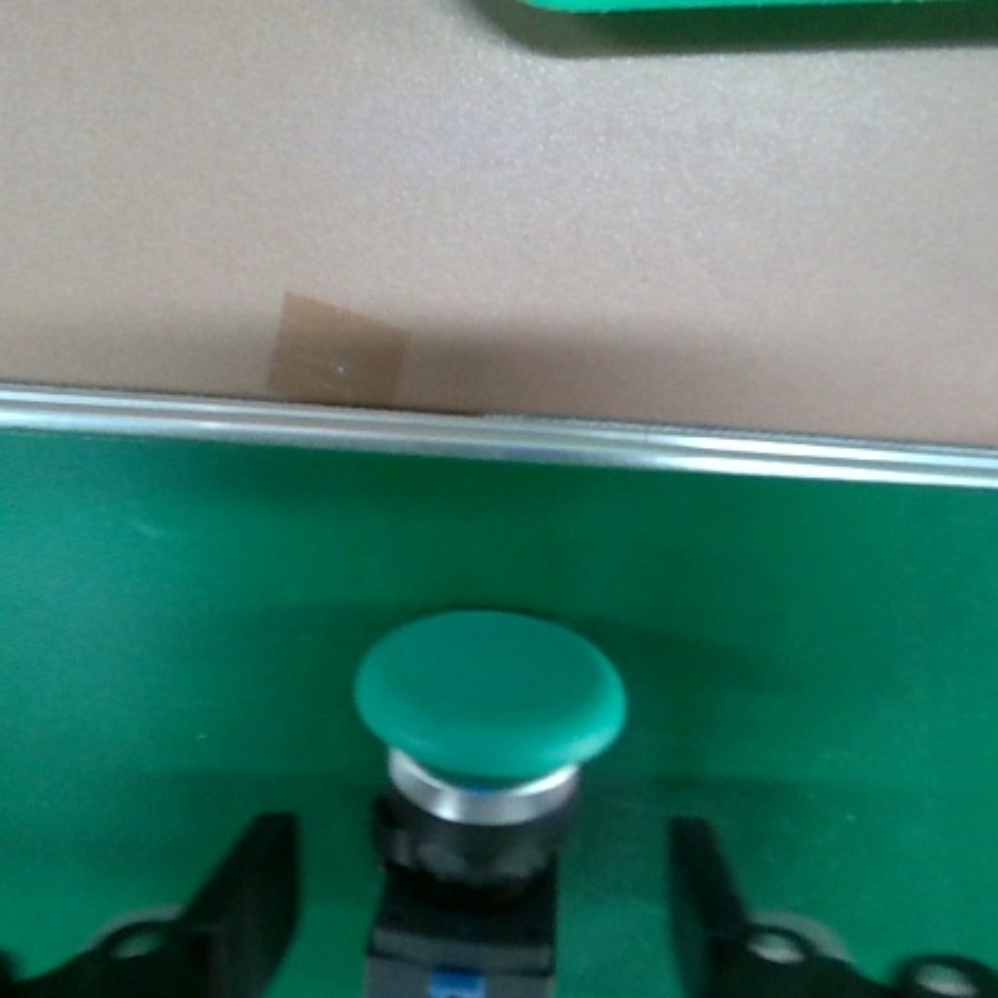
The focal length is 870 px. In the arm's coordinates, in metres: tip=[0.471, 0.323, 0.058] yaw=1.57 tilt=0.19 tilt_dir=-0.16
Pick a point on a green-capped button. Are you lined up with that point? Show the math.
Green-capped button: at (492, 696)
Where the gripper would land: (488, 857)
Error right in the image ≈ 0.003 m
Error up in the image ≈ 0.046 m
Image right, in the arm's axes = (cos(yaw), sin(yaw)) = (cos(1.57), sin(1.57)) = (0.001, 1.000)
Image up, in the arm's axes = (-sin(yaw), cos(yaw)) = (-1.000, 0.001)
Move = error right · image right + error up · image up = 0.003 · (0.001, 1.000) + 0.046 · (-1.000, 0.001) = (-0.046, 0.003) m
Goal = tip + move = (0.471, 0.323) + (-0.046, 0.003) = (0.425, 0.326) m
Distance to move = √((-0.046)² + 0.003²) = 0.046 m
Lined up (within 0.02 m)? 0.046 ≥ 0.02, so no
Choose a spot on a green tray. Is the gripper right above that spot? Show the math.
Green tray: at (956, 716)
Where the gripper would land: (488, 857)
Error right in the image ≈ 0.082 m
Error up in the image ≈ 0.032 m
Image right, in the arm's axes = (cos(yaw), sin(yaw)) = (cos(1.57), sin(1.57)) = (0.001, 1.000)
Image up, in the arm's axes = (-sin(yaw), cos(yaw)) = (-1.000, 0.001)
Move = error right · image right + error up · image up = 0.082 · (0.001, 1.000) + 0.032 · (-1.000, 0.001) = (-0.032, 0.082) m
Goal = tip + move = (0.471, 0.323) + (-0.032, 0.082) = (0.439, 0.405) m
Distance to move = √((-0.032)² + 0.082²) = 0.088 m
Lined up (within 0.02 m)? 0.088 ≥ 0.02, so no
